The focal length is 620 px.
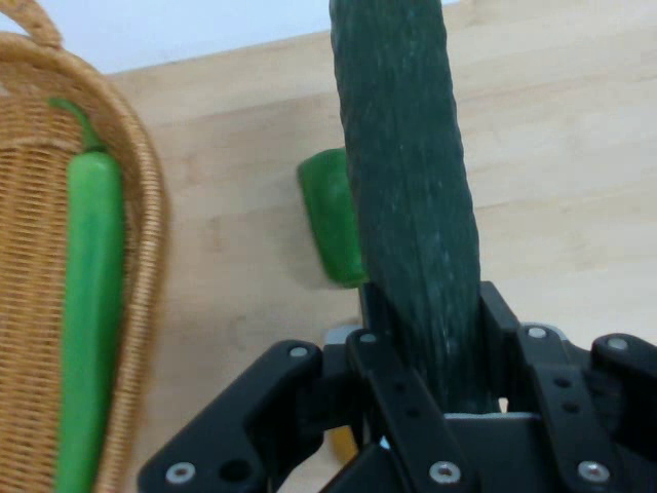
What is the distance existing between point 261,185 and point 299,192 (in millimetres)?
25

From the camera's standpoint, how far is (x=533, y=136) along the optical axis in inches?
14.94

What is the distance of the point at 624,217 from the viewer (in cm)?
36.3

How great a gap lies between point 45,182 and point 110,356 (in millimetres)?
130

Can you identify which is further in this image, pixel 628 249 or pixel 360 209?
pixel 628 249

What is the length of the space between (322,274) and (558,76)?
19.0cm

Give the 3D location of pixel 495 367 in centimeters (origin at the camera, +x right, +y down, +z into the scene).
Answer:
(4.3, 3.2, 16.3)

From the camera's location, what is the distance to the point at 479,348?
17.2cm

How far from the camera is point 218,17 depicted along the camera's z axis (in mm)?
423

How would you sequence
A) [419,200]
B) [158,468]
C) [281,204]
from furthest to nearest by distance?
1. [281,204]
2. [419,200]
3. [158,468]

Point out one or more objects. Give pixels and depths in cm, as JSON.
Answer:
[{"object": "basket", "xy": [30, 155], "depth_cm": 41.1}, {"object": "light green chili", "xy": [91, 307], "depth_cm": 35.5}, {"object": "green bell pepper", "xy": [331, 221], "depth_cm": 33.0}, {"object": "cucumber", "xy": [411, 205], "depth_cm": 17.5}]

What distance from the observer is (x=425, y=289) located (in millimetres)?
172

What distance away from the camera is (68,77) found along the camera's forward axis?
0.380 meters

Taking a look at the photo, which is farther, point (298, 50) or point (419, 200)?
point (298, 50)

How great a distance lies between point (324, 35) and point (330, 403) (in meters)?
0.320

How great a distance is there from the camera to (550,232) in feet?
1.200

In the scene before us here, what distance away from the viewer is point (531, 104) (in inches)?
15.12

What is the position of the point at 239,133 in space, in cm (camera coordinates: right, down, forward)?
(-5.8, -7.4, 40.5)
